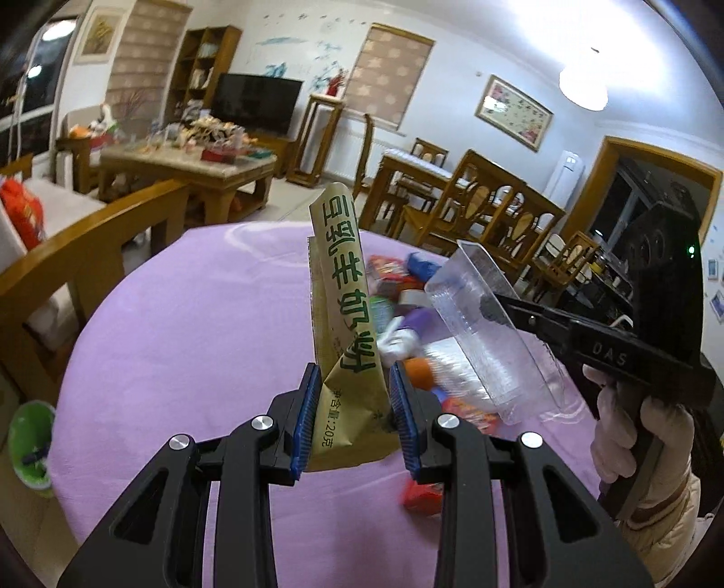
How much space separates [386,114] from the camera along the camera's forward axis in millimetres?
2844

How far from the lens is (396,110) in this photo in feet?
9.165

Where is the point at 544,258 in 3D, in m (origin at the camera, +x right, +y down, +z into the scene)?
(2.297, -0.532, 2.852)

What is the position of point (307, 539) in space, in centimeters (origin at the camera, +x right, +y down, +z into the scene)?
(-2.8, 13.4, 11.4)

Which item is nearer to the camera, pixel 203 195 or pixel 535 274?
pixel 203 195

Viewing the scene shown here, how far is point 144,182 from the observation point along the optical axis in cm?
151.4

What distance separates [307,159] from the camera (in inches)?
119.71

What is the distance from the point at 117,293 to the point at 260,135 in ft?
10.647

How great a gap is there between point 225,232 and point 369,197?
5.656ft

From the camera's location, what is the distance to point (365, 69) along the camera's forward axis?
253.0 cm

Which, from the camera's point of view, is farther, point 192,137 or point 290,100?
point 290,100

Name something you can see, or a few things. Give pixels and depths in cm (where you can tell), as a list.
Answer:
- tray (489, 326)
- wooden sofa (91, 235)
- green bin (32, 443)
- purple tablecloth (190, 344): 19.4 cm
- tan paper packet (346, 294): 11.2 cm

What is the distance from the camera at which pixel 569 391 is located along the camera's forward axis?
27.5cm

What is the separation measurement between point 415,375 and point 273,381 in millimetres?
107

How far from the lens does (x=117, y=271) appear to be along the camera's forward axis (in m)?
0.625

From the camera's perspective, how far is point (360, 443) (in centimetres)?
9.7

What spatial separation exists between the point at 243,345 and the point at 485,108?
3744mm

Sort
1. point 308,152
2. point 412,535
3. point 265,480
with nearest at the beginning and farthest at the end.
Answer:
point 265,480 < point 412,535 < point 308,152
